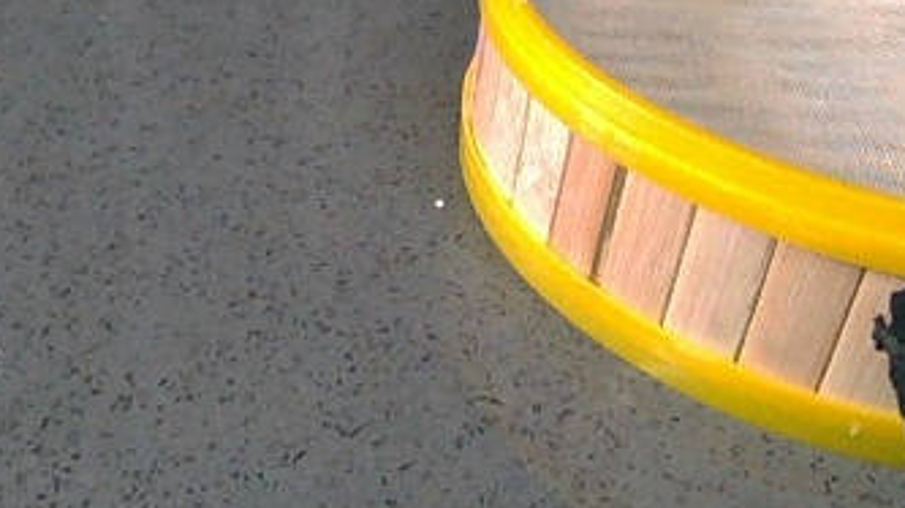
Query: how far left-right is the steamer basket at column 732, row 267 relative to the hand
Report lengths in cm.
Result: 7.9 centimeters to the right
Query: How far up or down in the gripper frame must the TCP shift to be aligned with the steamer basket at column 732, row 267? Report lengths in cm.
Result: 8.1 centimeters down
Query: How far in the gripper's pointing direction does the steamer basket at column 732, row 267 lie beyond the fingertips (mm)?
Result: Roughly 109 millimeters
